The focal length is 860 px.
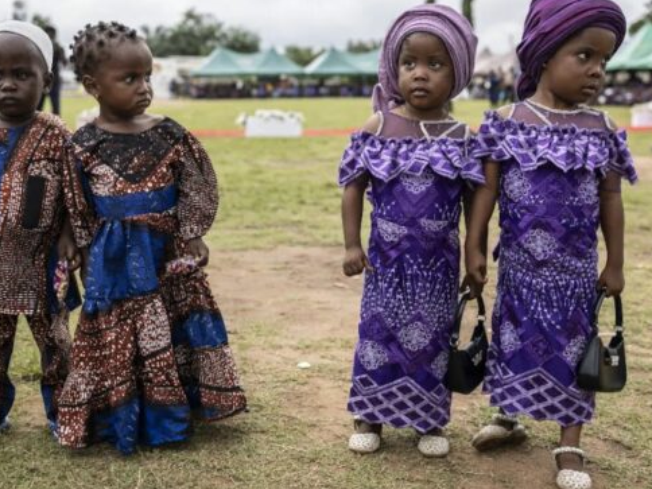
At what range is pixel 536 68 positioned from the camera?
116 inches

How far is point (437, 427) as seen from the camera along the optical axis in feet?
10.3

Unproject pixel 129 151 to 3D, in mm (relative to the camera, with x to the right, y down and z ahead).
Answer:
(-688, -326, 3015)

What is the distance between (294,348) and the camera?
434 cm

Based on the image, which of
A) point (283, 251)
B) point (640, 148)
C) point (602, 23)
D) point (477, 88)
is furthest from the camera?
point (477, 88)

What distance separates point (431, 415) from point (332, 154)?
10901mm

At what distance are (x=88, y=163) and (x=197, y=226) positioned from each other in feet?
1.46

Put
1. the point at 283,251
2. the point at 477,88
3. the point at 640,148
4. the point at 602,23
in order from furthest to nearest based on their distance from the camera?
the point at 477,88, the point at 640,148, the point at 283,251, the point at 602,23

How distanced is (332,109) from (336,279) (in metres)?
26.9

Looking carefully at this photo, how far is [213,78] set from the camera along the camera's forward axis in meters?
55.5

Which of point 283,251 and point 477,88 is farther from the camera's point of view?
point 477,88

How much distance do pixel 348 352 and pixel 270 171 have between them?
7.15m

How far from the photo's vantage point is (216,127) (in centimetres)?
2100

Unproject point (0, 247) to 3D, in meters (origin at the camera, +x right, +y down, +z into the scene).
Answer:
(-1.15, 0.01, 3.03)

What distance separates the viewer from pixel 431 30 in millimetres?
2881

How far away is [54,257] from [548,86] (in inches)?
73.5

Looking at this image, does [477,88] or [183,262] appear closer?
[183,262]

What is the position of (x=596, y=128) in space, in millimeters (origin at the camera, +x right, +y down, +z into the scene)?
(901, -386, 2877)

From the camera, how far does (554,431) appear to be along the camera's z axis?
3403 mm

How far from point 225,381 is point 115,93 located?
1.15m

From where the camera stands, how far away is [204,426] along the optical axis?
3392 mm

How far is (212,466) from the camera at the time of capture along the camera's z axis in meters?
3.01
